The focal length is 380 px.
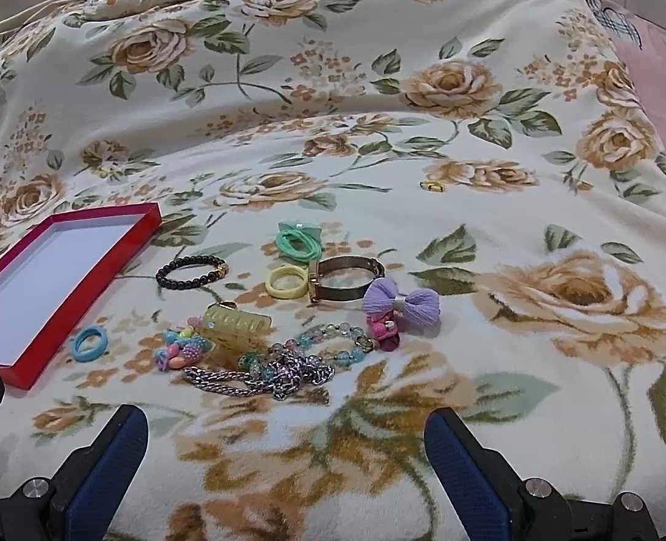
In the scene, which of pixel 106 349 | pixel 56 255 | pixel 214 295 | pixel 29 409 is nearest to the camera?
pixel 29 409

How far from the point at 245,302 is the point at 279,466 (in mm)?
153

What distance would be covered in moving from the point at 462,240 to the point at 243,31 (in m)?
0.58

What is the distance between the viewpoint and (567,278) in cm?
27.3

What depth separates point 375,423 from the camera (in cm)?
18.1

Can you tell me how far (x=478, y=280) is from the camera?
0.27 meters

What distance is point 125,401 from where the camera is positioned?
0.656 ft

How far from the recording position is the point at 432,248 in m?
0.33

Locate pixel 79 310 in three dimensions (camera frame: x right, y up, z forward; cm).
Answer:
(-23.4, -3.3, 29.4)

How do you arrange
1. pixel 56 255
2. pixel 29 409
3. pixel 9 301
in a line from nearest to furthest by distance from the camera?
pixel 29 409 < pixel 9 301 < pixel 56 255

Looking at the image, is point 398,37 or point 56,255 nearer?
point 56,255

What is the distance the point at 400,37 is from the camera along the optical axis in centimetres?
62.2

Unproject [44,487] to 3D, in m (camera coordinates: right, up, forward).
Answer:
(-0.064, -0.049, 0.057)

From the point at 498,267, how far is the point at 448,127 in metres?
0.40

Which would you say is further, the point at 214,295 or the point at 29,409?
the point at 214,295

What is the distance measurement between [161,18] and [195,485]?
0.80 m

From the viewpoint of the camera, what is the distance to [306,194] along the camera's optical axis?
0.44 meters

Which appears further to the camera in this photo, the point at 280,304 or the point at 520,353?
the point at 280,304

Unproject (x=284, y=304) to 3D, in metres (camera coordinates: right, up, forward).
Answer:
(-0.036, -0.025, 0.286)

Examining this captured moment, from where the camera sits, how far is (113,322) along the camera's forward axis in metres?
0.28

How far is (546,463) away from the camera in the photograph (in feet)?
0.50

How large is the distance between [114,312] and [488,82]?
2.274 ft

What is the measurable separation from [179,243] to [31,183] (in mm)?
520
